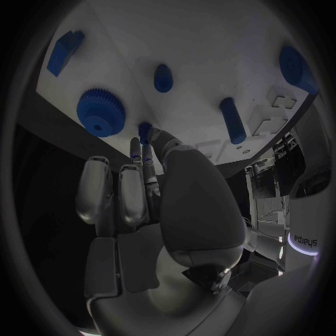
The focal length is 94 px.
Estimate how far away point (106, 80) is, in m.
0.064
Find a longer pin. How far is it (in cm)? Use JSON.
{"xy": [233, 120], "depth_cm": 7.2}
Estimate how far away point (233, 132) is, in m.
0.071
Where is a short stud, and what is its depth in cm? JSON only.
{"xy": [162, 77], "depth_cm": 5.0}
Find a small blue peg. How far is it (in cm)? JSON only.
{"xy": [145, 129], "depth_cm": 12.3}
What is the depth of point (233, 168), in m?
0.388
